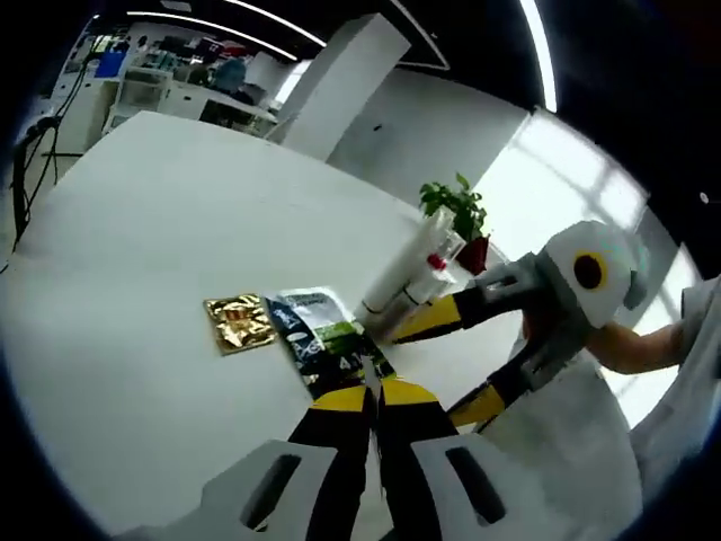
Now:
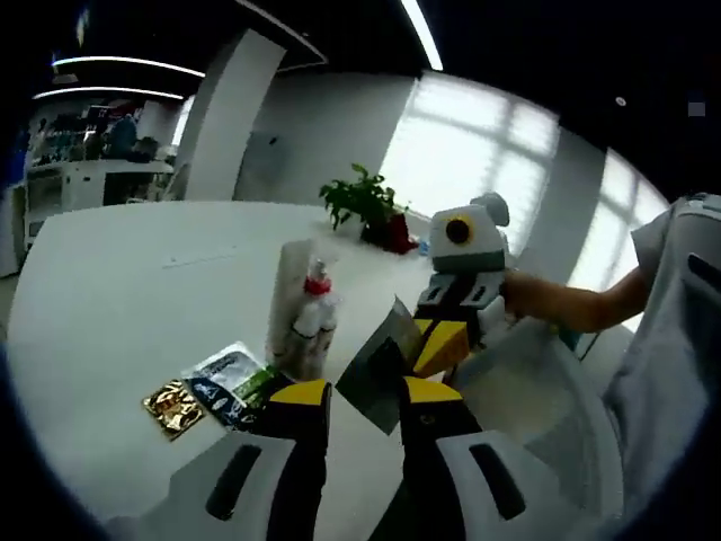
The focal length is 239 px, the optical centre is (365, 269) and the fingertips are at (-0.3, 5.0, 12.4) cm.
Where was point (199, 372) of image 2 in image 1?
[283, 298]
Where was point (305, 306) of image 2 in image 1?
[425, 274]
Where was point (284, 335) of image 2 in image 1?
[391, 294]
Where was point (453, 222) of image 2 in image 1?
[584, 260]
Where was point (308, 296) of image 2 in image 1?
[428, 267]
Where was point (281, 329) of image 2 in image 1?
[389, 288]
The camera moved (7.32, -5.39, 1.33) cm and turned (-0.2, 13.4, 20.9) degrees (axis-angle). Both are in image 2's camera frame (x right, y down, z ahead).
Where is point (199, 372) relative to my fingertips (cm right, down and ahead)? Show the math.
Match in image 1: (283, 298)
Lens distortion: too large to triangulate
Depth by eye ~ 23.1 cm
Right of the camera ~ -21.2 cm
Down from the camera ~ 13.2 cm
Offset = (right, down, depth) - fingertips = (-21.2, 13.2, 23.1) - (-0.3, 5.0, 12.4) = (-20.9, 8.2, 10.7) cm
Between the fingers? no
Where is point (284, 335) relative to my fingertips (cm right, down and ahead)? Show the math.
Match in image 1: (391, 294)
Lens distortion: too large to triangulate
Depth by eye ~ 27.5 cm
Right of the camera ~ -10.0 cm
Down from the camera ~ 8.1 cm
Offset = (right, down, depth) - fingertips = (-10.0, 8.1, 27.5) - (-0.3, 5.0, 12.4) = (-9.7, 3.1, 15.1) cm
Between the fingers? no
